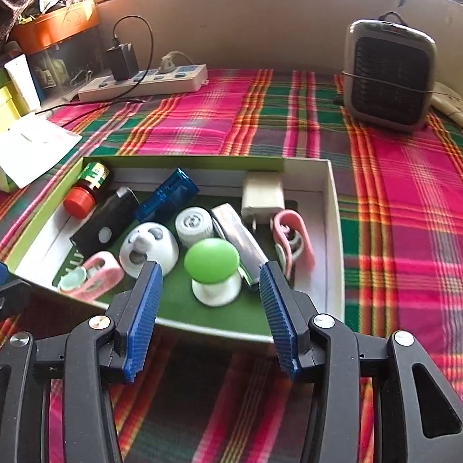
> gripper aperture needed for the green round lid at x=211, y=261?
0.032 m
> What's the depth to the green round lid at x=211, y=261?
0.163 m
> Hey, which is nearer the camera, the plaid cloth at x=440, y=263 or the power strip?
The plaid cloth
